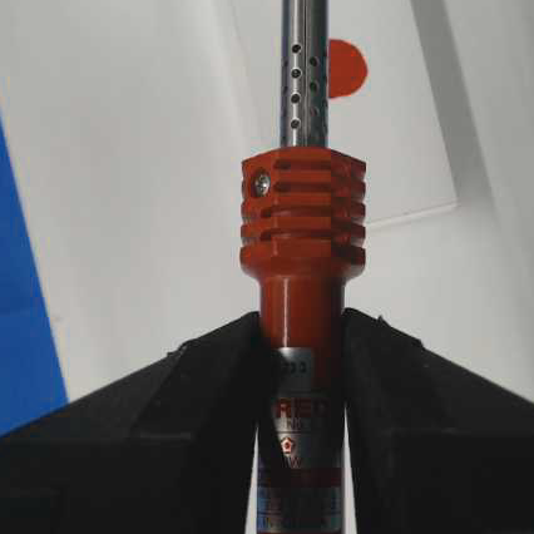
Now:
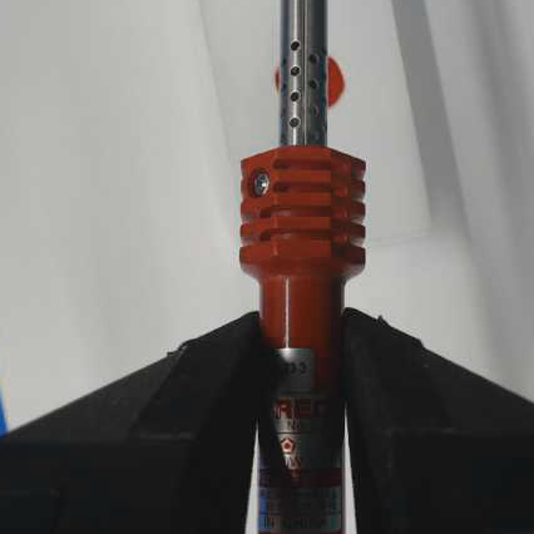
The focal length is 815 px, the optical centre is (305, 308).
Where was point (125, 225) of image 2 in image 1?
[170, 212]
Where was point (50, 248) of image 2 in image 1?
[103, 237]
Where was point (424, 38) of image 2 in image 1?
[443, 27]
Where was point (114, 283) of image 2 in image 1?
[161, 267]
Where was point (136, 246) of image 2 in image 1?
[180, 232]
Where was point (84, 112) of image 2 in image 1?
[131, 111]
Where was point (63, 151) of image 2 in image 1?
[113, 147]
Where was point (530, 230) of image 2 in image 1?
out of view
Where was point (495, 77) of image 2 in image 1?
[512, 59]
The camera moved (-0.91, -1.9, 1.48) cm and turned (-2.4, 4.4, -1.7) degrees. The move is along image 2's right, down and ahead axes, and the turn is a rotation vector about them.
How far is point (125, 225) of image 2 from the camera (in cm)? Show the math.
In image 1: (170, 212)
Lens distortion: small
Corrected for the turn = (170, 212) rotated by (2.4, -4.4, 1.7) degrees = (107, 170)
Shift in y = 170 − 225 = -55 px
Pixels from centre = 170 − 308 = -138 px
Depth = (focal length × move down − pixels from centre × move ahead) ÷ shift = (815 × (-1.9) − (-138) × 1.48) ÷ (-55) = (-1548.5 − (-204.24)) ÷ (-55) = -1344.26 ÷ (-55) = 24.4 cm
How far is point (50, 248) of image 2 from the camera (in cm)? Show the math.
In image 1: (103, 237)
Lens distortion: small
Corrected for the turn = (103, 237) rotated by (2.4, -4.4, 1.7) degrees = (37, 193)
Shift in y = 193 − 248 = -55 px
Pixels from centre = 193 − 308 = -115 px
Depth = (focal length × move down − pixels from centre × move ahead) ÷ shift = (815 × (-1.9) − (-115) × 1.48) ÷ (-55) = (-1548.5 − (-170.2)) ÷ (-55) = -1378.3 ÷ (-55) = 25.1 cm
